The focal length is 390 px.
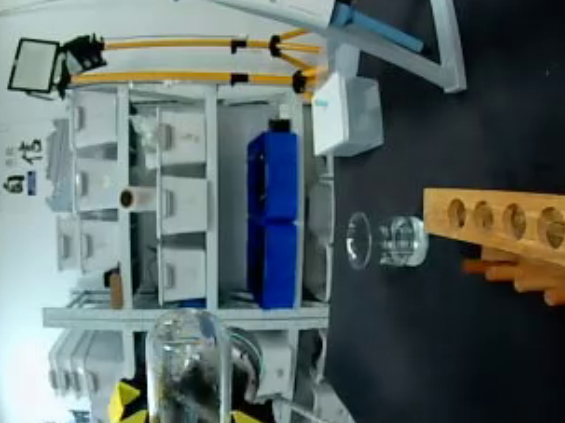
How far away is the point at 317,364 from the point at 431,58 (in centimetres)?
193.7

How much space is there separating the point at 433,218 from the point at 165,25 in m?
2.428

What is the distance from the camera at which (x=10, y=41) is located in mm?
2028

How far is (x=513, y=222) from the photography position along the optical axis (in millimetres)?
214

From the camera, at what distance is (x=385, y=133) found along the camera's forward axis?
0.545 metres

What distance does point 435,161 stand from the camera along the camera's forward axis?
1.404 ft

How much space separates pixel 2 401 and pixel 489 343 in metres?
3.092

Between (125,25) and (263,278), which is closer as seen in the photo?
(263,278)

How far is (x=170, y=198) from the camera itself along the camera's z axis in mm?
1706

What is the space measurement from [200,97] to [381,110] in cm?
163.0

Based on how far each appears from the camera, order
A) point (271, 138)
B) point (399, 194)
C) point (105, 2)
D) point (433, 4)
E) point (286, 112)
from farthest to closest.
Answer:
point (105, 2), point (286, 112), point (271, 138), point (399, 194), point (433, 4)

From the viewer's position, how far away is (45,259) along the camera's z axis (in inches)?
84.53

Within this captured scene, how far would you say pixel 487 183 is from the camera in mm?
339

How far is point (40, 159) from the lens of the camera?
6.957 ft

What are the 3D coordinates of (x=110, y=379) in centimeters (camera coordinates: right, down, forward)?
(-87.4, 86.8, 176.7)

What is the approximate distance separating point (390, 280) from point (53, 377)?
76.15 inches

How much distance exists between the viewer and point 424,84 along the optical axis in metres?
0.436

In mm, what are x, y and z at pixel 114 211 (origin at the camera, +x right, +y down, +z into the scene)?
(-847, -15, 1878)

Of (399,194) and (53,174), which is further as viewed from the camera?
(53,174)

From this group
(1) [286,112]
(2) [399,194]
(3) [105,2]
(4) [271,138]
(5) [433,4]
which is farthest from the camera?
(3) [105,2]

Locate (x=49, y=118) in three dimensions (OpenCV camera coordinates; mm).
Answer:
(-1417, -645, 2123)

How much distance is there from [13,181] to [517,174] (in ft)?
8.550

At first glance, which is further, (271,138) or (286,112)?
(286,112)
